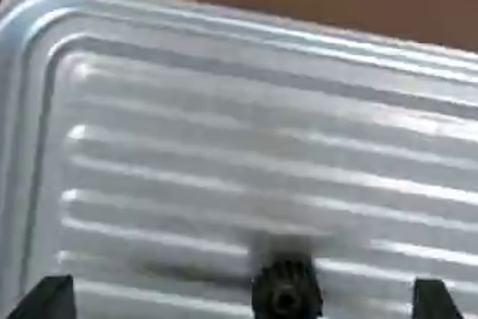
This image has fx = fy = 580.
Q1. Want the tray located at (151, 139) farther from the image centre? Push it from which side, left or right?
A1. right

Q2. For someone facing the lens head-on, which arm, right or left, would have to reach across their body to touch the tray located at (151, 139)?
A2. left

